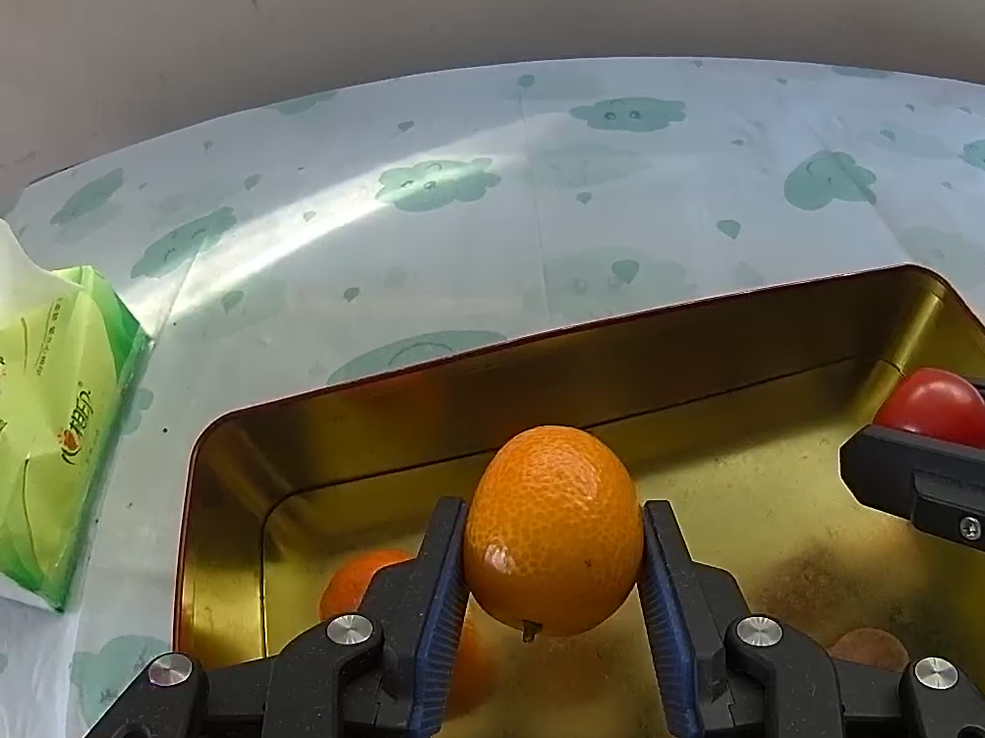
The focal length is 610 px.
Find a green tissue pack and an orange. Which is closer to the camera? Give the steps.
Green tissue pack: pixel (37, 355), depth: about 17.3 cm
Orange: pixel (550, 554), depth: about 9.7 cm
Compare the depths: 9.7 < 17.3
Closer to the camera: orange
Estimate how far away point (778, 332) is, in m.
0.18
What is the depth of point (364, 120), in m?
0.35
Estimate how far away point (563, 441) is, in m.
0.11
